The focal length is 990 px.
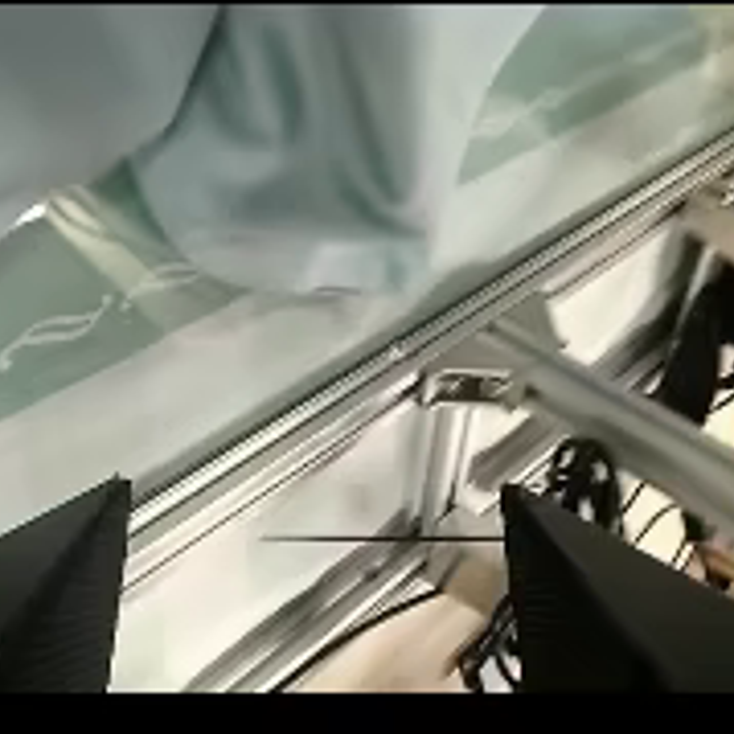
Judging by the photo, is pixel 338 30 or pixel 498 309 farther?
pixel 498 309

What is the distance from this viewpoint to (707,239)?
481mm

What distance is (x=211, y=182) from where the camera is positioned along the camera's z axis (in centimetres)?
25.5

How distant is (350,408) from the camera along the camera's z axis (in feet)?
1.176

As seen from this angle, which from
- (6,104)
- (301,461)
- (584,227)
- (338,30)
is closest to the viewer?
(6,104)

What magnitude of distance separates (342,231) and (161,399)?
7.6 cm

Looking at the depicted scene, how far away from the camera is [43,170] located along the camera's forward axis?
0.215m

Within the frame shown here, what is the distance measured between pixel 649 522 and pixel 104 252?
597 millimetres

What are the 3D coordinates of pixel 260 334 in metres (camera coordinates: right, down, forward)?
(-0.033, -0.010, 0.302)

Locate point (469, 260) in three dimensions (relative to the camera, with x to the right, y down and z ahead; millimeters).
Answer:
(39, -41, 379)

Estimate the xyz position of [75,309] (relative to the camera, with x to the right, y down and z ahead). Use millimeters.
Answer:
(-72, -14, 240)

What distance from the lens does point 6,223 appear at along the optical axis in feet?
0.701

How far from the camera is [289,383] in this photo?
0.327 metres

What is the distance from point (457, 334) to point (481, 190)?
57mm

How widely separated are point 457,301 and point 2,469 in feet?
0.646

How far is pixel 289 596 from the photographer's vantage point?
0.407 metres

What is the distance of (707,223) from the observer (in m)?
0.480

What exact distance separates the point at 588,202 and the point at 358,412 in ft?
0.500

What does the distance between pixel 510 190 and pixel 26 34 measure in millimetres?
218

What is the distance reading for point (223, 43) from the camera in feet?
0.780

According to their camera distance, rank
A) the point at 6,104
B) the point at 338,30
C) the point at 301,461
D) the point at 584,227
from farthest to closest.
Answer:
the point at 584,227
the point at 301,461
the point at 338,30
the point at 6,104

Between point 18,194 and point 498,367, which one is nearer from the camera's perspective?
point 18,194

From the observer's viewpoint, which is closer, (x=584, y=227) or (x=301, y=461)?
(x=301, y=461)
